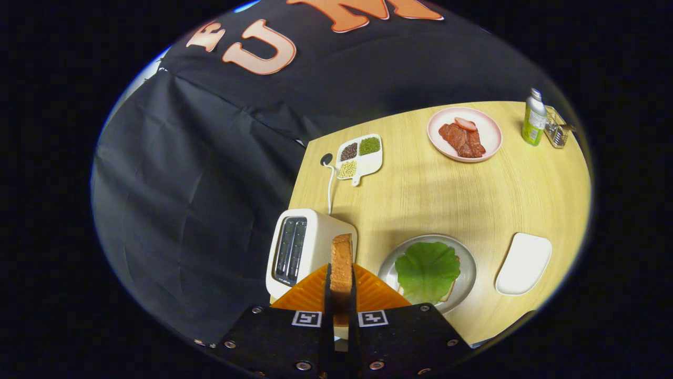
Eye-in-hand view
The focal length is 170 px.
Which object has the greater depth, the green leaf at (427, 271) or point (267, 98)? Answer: Point (267, 98)
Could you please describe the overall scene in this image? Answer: The image is a wide-angle view of a light wooden table with a dark fabric backdrop and large decorative letters behind it. Various foods, dishes and a kitchen appliance are arranged on the table. In the foreground, a gripper with orange parts is grasping a brown piece of bread.
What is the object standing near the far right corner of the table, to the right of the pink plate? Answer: It is a bottle with a green lower part.
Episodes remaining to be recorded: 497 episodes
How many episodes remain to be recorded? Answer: 497 episodes
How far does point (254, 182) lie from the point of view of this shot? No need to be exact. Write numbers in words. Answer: Ninety centimetres
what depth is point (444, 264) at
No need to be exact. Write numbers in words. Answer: Twenty-five centimetres
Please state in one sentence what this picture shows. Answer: A gripper holds a slice of bread above a light wooden table set with a toaster and various food items.
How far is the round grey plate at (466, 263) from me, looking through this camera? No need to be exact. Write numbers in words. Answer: Twenty-three centimetres
